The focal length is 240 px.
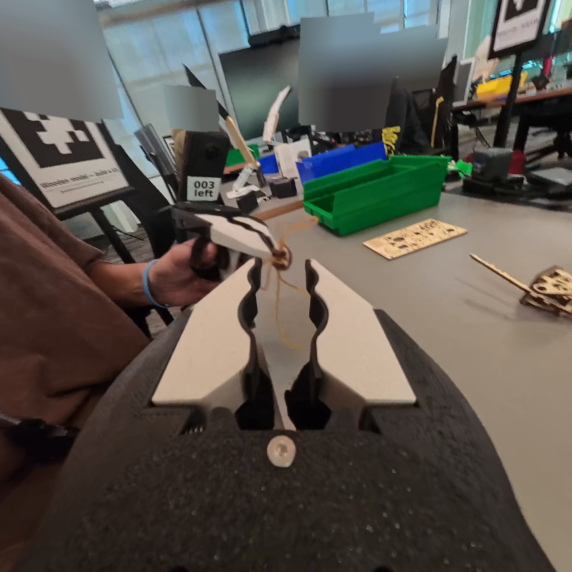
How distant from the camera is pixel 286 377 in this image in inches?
10.88

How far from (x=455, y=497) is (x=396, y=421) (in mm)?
16

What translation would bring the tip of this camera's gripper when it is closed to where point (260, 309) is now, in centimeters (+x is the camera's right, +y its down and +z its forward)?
(-4.2, 5.4, 24.8)

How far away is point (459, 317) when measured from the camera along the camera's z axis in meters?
0.289

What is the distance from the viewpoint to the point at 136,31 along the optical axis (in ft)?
11.979

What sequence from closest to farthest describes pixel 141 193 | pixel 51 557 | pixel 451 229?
1. pixel 51 557
2. pixel 451 229
3. pixel 141 193

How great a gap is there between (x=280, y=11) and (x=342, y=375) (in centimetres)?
562.5

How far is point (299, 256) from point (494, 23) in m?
1.154

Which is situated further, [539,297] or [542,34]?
[542,34]

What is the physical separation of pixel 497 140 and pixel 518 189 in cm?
63.9

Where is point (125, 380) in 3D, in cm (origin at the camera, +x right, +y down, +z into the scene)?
(-4.5, 2.7, 6.8)

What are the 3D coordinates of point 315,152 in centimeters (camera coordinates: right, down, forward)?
(16.1, -73.8, 133.1)

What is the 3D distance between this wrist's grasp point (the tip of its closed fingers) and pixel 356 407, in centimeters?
10.2

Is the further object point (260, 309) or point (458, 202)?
point (458, 202)

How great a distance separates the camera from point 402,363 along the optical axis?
73 millimetres

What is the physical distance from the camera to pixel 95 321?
0.259 m

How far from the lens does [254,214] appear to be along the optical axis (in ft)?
2.744

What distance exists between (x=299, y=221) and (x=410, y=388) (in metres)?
0.689

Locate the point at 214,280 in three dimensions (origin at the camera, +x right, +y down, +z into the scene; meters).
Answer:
(-0.076, -0.006, 0.253)

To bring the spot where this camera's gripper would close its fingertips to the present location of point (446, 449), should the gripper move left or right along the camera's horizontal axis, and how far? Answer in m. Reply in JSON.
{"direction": "right", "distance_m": 0.037}

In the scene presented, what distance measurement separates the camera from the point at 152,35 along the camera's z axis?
3713mm

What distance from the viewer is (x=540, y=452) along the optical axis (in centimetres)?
17.3

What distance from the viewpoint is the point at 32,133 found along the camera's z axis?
43.6cm

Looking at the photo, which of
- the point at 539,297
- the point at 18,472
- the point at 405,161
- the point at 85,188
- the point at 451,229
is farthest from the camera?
the point at 405,161

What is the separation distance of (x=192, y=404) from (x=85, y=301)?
27.1cm

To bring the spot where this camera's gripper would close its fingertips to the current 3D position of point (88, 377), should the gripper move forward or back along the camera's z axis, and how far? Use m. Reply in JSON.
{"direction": "forward", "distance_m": 0.085}

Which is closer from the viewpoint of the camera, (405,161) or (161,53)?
(405,161)
